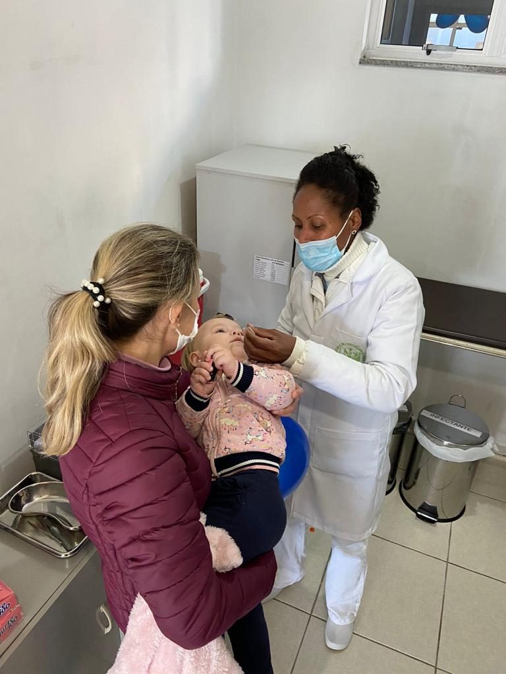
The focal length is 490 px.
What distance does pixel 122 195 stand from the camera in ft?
6.02

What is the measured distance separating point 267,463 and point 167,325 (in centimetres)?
46

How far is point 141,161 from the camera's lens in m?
1.90

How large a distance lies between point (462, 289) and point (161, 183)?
151 centimetres

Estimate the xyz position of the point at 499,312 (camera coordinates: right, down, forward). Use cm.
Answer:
(113, -11, 225)

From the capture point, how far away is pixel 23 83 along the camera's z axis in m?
1.33

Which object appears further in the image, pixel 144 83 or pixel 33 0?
pixel 144 83

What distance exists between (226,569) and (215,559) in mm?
35

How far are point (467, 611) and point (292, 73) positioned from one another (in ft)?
8.28

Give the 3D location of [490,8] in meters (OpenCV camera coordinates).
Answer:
(1.00, -1.39, 2.07)

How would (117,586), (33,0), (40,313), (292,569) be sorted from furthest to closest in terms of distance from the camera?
(292,569)
(40,313)
(33,0)
(117,586)

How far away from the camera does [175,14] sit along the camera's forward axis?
1919 millimetres

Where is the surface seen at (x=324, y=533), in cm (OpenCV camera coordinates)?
(35, 97, 242)

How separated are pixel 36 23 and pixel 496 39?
183cm

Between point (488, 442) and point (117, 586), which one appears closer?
point (117, 586)

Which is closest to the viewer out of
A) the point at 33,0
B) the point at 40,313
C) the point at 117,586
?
the point at 117,586

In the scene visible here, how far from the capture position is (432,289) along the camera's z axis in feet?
7.84

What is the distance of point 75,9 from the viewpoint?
1443 mm

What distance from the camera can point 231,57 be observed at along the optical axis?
2387 millimetres

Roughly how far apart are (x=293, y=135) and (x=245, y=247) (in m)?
0.72

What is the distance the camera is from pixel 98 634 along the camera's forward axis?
4.81ft

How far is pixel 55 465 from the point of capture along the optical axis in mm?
1546
